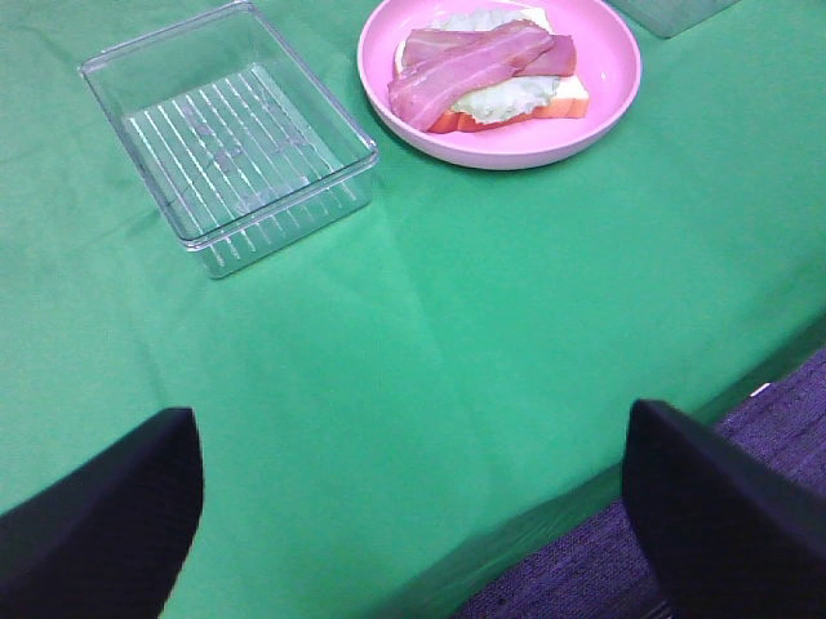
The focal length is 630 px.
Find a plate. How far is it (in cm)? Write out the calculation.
Position in the image: (609, 65)
Opposite edges: (363, 84), (638, 84)
Apparent span = 638 - 363 = 275 px
Actual span ≈ 19.9 cm
Depth = focal length × actual span / apparent span = 630 × 19.9 / 275 = 45.6 cm
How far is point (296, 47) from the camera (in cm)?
52.8
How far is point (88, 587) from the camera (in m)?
0.081
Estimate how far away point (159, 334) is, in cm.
38.9
